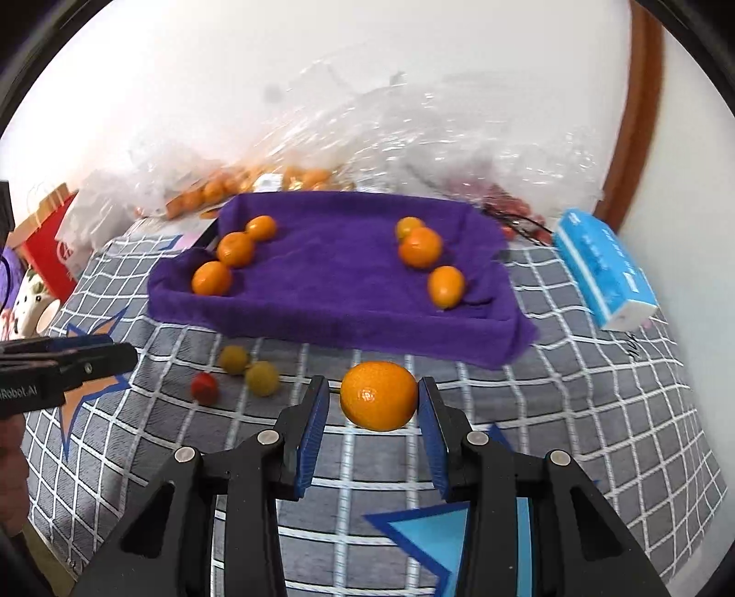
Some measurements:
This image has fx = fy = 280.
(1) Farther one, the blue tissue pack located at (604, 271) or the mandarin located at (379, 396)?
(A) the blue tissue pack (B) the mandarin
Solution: A
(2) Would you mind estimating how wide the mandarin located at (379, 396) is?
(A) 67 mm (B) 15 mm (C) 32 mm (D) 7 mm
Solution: C
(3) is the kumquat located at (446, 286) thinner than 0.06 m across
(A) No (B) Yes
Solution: B
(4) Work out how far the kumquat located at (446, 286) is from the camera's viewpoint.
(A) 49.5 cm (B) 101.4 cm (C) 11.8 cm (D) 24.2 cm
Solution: D
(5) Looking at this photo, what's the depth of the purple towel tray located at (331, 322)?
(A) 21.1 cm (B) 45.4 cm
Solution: A
